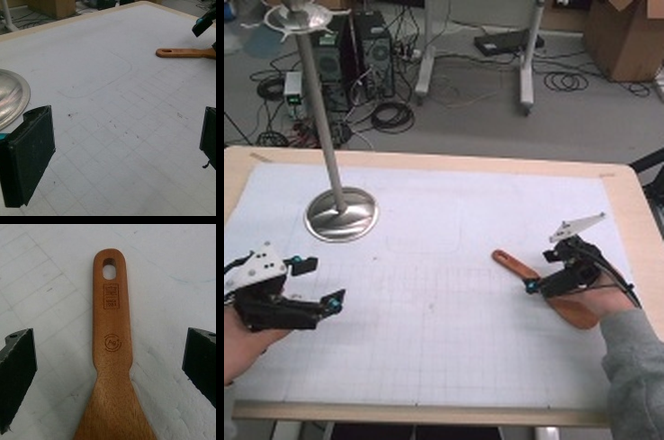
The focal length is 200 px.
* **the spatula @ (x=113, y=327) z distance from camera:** 126 millimeters
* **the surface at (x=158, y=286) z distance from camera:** 149 millimeters
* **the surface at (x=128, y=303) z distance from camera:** 135 millimeters
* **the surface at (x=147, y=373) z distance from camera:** 126 millimeters
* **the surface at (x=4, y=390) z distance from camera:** 63 millimeters
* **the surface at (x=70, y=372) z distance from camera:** 125 millimeters
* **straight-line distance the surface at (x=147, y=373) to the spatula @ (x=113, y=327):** 36 millimeters
